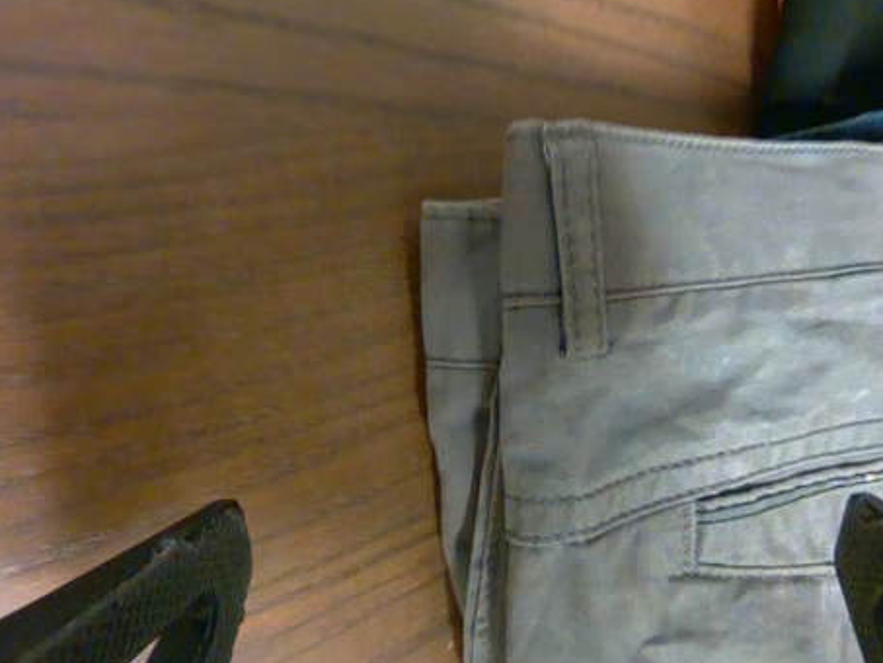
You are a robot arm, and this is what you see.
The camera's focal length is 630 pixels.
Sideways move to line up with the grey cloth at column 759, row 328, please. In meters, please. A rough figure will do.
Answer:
right: 0.06
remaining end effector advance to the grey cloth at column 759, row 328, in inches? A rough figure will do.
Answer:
3
